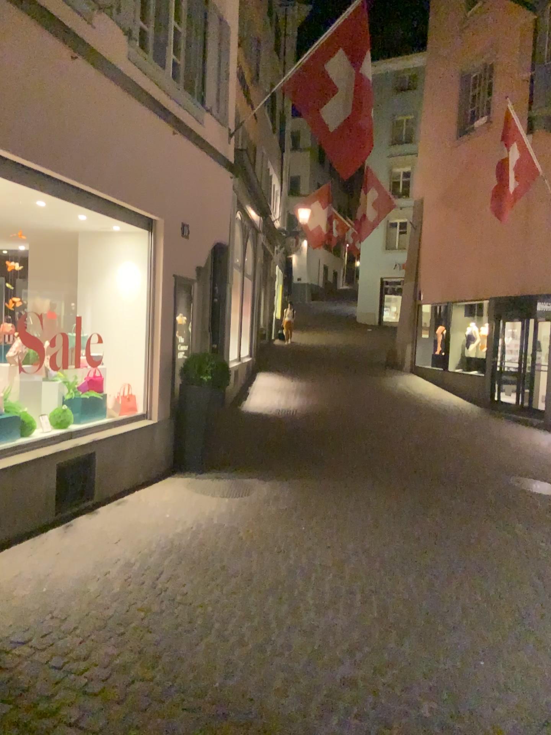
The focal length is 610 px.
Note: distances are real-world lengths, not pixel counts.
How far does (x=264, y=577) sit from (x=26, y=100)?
12.0 ft

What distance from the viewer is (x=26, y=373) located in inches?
185

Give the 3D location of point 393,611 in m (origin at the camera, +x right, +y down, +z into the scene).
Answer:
(0.77, 1.64, 3.97)

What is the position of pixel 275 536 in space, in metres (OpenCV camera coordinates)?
(0.01, 1.45, 5.00)

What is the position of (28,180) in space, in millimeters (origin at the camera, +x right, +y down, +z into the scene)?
(-1726, -1254, 4293)

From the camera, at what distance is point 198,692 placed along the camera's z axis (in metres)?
2.78

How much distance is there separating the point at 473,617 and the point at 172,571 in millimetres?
2057

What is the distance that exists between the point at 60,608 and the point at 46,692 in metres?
0.80

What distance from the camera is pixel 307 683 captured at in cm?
299

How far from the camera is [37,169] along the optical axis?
430 centimetres

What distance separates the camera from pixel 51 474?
4680 millimetres

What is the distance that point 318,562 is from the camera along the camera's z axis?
4.57 meters

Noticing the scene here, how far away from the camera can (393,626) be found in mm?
3773

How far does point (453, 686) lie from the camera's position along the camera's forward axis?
10.6 ft

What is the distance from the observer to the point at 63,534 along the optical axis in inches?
175
